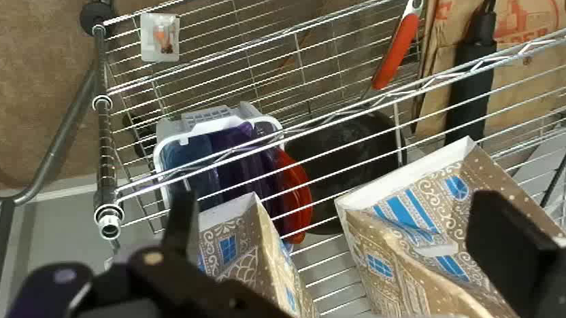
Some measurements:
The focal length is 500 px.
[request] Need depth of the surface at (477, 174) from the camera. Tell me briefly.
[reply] Around 22.4 in.
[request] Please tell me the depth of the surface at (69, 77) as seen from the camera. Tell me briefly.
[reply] Its depth is about 43.8 in.
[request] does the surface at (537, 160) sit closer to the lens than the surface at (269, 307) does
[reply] No.
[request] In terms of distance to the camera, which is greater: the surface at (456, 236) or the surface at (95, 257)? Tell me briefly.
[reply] The surface at (95, 257), it's more distant.
